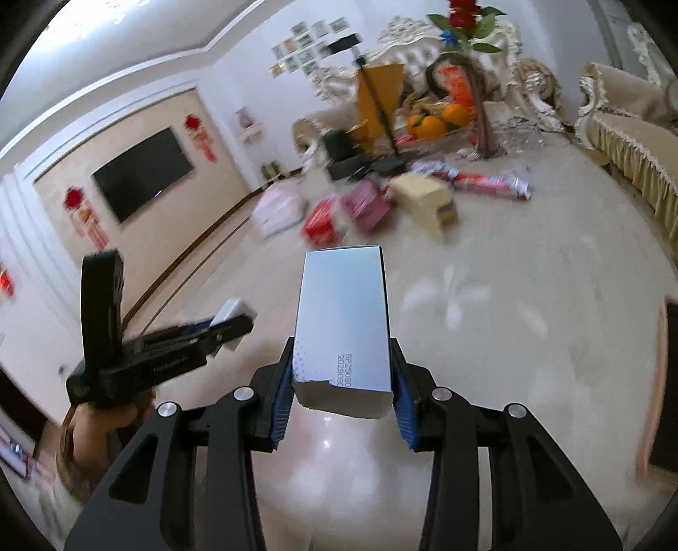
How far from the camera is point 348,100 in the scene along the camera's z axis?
1728 millimetres

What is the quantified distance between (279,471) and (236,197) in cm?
375.5

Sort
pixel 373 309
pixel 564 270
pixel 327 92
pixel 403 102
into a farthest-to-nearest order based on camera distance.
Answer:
pixel 327 92, pixel 403 102, pixel 564 270, pixel 373 309

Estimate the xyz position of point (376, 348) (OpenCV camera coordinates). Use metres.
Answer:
(0.013, 0.027, 0.098)

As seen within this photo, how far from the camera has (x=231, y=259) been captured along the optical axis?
50.6 centimetres

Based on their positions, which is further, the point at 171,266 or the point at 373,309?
the point at 171,266

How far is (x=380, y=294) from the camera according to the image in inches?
4.56

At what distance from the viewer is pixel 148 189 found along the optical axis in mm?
2204

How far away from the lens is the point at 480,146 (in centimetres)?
41.7

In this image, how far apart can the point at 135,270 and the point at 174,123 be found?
190.6cm

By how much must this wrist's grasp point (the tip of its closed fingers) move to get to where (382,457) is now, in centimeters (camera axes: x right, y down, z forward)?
(2.3, 7.4, 0.4)

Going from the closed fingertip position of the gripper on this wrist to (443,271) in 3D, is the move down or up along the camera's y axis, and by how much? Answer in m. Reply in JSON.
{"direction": "up", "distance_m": 0.044}

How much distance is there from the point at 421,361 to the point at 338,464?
0.309 feet

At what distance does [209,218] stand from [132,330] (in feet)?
5.700

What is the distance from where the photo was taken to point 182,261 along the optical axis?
2.693 metres

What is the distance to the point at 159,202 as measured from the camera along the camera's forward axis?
7.757 ft

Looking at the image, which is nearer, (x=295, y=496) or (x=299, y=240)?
(x=295, y=496)

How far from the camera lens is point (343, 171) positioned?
0.613 metres

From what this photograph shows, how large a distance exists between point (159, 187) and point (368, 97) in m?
2.810

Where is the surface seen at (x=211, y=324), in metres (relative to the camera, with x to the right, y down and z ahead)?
(-0.117, 0.040, 0.209)

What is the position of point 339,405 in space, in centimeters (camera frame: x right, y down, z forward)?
(-0.1, 5.2, 9.9)

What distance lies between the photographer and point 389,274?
27.0cm

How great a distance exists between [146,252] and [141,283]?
0.348 meters

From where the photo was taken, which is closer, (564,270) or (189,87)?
(564,270)

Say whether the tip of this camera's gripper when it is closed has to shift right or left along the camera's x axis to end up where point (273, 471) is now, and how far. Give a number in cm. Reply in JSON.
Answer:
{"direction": "left", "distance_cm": 5.2}

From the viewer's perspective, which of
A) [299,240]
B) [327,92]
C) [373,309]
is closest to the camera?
[373,309]

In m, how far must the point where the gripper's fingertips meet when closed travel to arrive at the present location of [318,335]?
0.030
